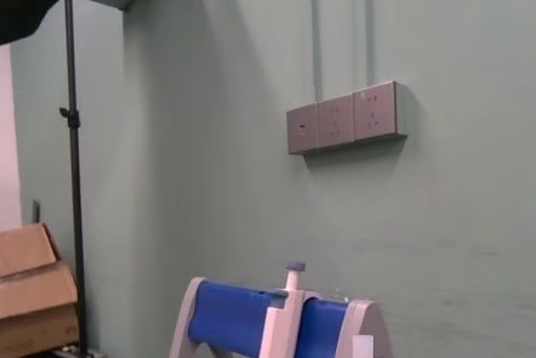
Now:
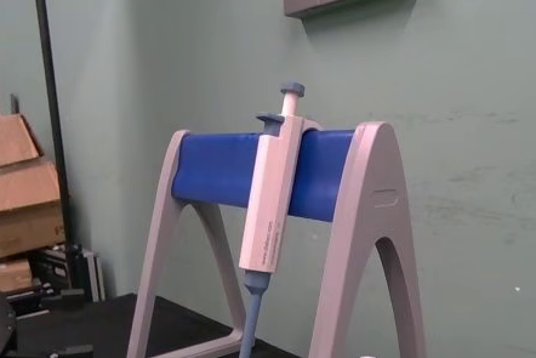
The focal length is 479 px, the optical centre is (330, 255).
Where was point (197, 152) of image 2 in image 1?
[212, 301]
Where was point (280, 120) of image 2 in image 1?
[285, 295]
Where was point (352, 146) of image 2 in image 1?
[345, 320]
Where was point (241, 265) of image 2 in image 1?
out of view
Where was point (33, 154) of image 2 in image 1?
[51, 260]
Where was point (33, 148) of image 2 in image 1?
[52, 254]
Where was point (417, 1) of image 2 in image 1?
[404, 148]
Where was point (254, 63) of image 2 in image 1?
[260, 189]
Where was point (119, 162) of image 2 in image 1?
[132, 268]
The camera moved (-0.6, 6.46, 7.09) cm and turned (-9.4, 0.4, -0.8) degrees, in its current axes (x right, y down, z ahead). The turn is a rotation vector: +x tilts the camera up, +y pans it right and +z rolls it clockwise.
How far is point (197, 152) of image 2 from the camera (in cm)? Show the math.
In image 1: (212, 301)
Lens distortion: small
With the camera's turn undone = (212, 301) rotated by (9.4, -0.4, 0.8) degrees = (209, 221)
Disparity in y = 221 − 152 = 69 px
Pixels from centre = 221 − 255 = -34 px
Depth = (focal length × move down − pixels from centre × move ahead) / disparity = (479 × 6.46 − (-34) × 7.09) / 69 = (3094.34 − (-241.06)) / 69 = 3335.4 / 69 = 48.3 cm
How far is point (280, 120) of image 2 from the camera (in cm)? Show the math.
In image 1: (285, 295)
Lens distortion: small
With the camera's turn undone = (285, 295) rotated by (9.4, -0.4, 0.8) degrees = (282, 216)
Disparity in y = 216 − 120 = 96 px
Pixels from centre = 216 − 255 = -39 px
Depth = (focal length × move down − pixels from centre × move ahead) / disparity = (479 × 6.46 − (-39) × 7.09) / 96 = (3094.34 − (-276.51)) / 96 = 3370.85 / 96 = 35.1 cm
